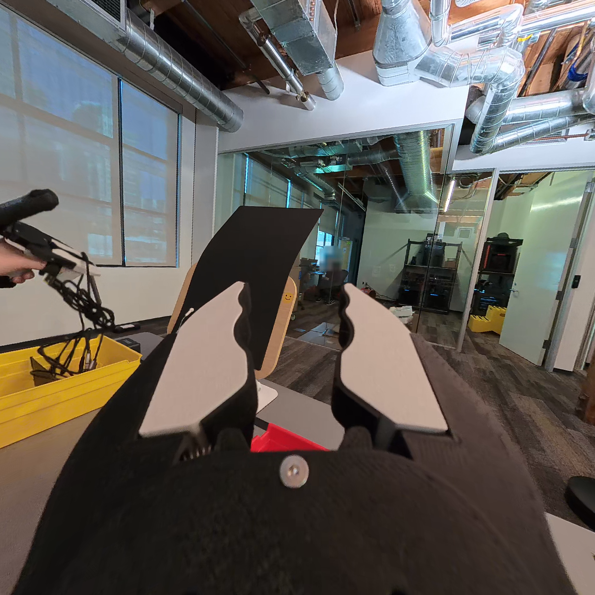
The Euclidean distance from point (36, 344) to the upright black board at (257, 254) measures 3.03 m.
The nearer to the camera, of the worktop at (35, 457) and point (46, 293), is the worktop at (35, 457).
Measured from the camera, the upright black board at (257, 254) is 0.63 m away.
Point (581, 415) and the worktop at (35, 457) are 3.28 m apart.
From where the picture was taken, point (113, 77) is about 2.65 m away.
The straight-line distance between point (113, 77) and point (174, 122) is 0.73 m.
